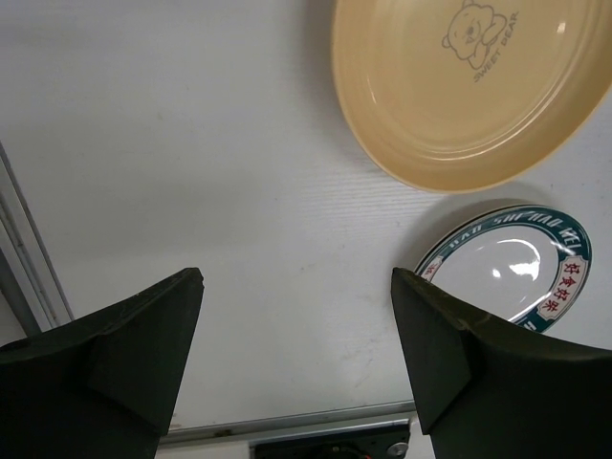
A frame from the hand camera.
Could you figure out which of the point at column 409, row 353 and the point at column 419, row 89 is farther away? The point at column 419, row 89.
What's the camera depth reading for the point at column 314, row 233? ~30.8 cm.
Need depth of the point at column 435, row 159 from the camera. ~27.0 cm.
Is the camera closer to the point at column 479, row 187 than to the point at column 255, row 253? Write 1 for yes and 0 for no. 1
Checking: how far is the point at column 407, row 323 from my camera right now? ~12.4 cm.
